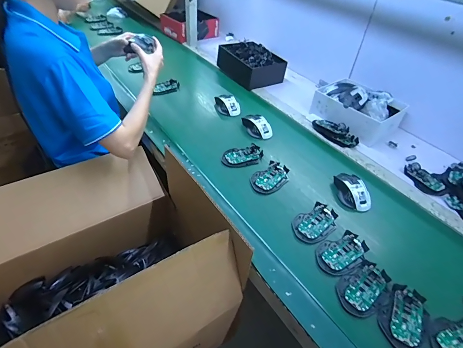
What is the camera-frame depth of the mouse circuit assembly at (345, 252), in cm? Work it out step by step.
Edges: (319, 267), (364, 240)
True span parallel to the image plane ≈ 10.6 cm
Span in pixels = √((364 − 319)² + (267 − 240)²) = 52 px
Focal length ≈ 290 px
Distance from the camera = focal length × true span ÷ span in pixels = 290 × 10.6 ÷ 52 = 59.1 cm
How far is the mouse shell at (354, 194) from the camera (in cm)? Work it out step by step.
Edges: (354, 174), (354, 210)
True span parallel to the image plane ≈ 8.7 cm
Span in pixels = 210 − 174 = 36 px
Distance from the camera = focal length × true span ÷ span in pixels = 290 × 8.7 ÷ 36 = 70.1 cm
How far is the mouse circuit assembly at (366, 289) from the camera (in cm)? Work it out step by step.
Edges: (376, 266), (346, 311)
True span parallel to the image plane ≈ 10.0 cm
Span in pixels = √((376 − 346)² + (311 − 266)²) = 54 px
Distance from the camera = focal length × true span ÷ span in pixels = 290 × 10.0 ÷ 54 = 53.7 cm
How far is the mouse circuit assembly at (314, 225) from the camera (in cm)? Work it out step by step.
Edges: (297, 238), (333, 209)
True span parallel to the image plane ≈ 10.2 cm
Span in pixels = √((333 − 297)² + (238 − 209)²) = 46 px
Distance from the camera = focal length × true span ÷ span in pixels = 290 × 10.2 ÷ 46 = 64.3 cm
